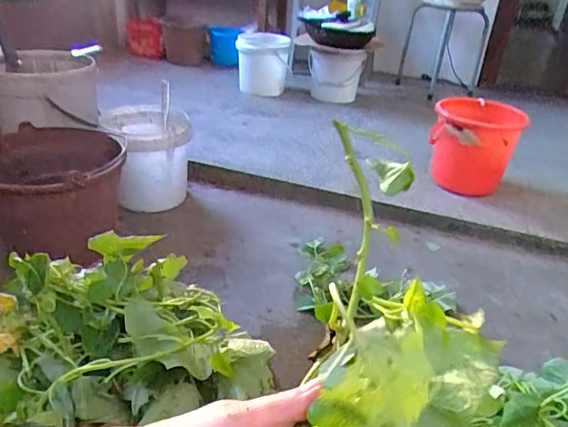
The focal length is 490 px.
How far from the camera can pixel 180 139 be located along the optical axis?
1364 mm

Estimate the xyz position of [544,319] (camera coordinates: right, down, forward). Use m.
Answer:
(0.601, 0.246, 1.141)

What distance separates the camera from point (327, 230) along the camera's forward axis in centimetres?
143.6

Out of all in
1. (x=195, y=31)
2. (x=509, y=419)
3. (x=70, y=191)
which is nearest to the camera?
(x=509, y=419)

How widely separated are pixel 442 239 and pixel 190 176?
0.809m

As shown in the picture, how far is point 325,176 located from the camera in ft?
5.320

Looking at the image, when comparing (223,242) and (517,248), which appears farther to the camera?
(517,248)

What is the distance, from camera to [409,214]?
4.770 feet

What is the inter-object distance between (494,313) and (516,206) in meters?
0.604

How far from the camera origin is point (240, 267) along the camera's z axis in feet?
3.962

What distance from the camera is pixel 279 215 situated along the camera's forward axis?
1480 millimetres

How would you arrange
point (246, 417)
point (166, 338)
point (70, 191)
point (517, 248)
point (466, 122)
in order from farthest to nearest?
1. point (466, 122)
2. point (517, 248)
3. point (70, 191)
4. point (166, 338)
5. point (246, 417)

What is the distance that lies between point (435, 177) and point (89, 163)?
1051mm

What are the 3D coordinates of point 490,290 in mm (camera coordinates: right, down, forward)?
(492, 184, 1177)

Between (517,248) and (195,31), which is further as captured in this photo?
(195,31)

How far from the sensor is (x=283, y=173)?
168.9 cm

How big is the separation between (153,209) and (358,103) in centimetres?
163.5

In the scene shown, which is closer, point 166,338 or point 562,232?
point 166,338

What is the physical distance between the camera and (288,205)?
1.538 meters

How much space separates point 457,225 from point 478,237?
0.219 ft

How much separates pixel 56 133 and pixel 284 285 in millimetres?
661

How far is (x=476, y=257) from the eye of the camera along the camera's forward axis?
1.370 meters

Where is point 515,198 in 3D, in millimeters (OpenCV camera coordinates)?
(762, -48, 1624)
